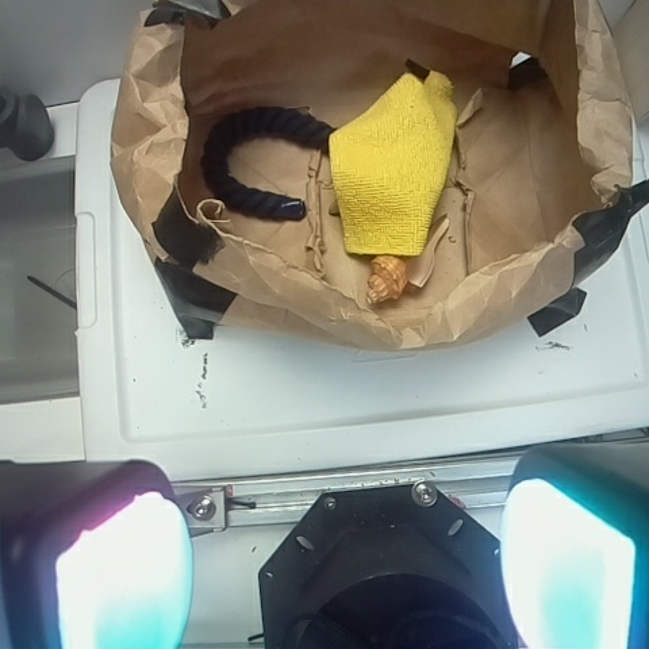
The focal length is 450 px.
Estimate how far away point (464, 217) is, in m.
0.30
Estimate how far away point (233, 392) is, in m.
0.29
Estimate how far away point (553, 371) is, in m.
0.29
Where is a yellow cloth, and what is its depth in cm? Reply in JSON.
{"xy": [391, 154], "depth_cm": 26.3}
